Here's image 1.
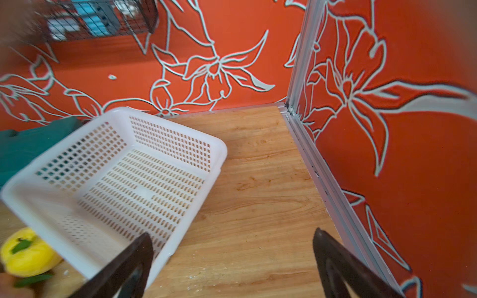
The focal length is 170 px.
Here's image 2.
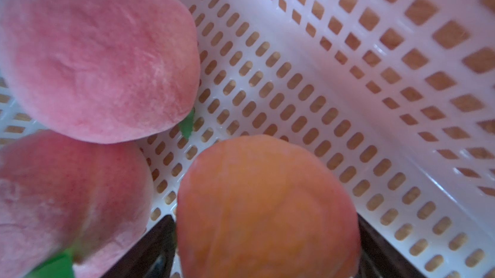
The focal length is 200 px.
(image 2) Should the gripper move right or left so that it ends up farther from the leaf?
right
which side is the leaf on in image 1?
left
